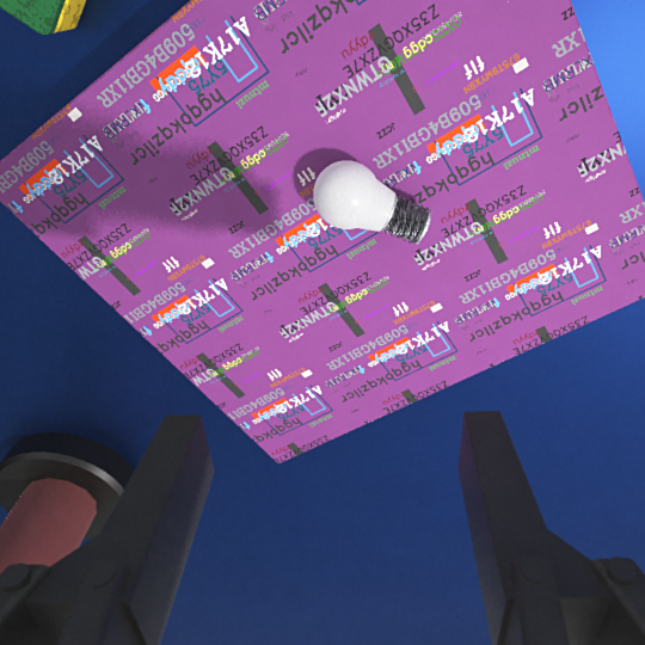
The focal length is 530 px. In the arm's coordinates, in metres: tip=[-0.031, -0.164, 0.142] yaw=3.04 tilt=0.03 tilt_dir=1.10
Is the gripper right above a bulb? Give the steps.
Bulb: at (367, 203)
Where the gripper would land: (351, 236)
Gap right in the picture ~ 0.008 m
Gap up in the picture ~ 0.025 m
Picture right, in the arm's axes = (cos(yaw), sin(yaw)) = (cos(3.04), sin(3.04)) = (-0.995, 0.101)
Picture up, in the arm's axes = (-sin(yaw), cos(yaw)) = (-0.101, -0.995)
Move = gap right * picture right + gap up * picture up = 0.008 * (-0.995, 0.101) + 0.025 * (-0.101, -0.995) = (-0.010, -0.024) m
New position = tip + move = (-0.031, -0.164) + (-0.010, -0.024) = (-0.041, -0.188) m
Distance to move = sqrt((-0.010)**2 + (-0.024)**2) = 0.026 m
Lined up (within 0.02 m)? 0.026 >= 0.02, so no
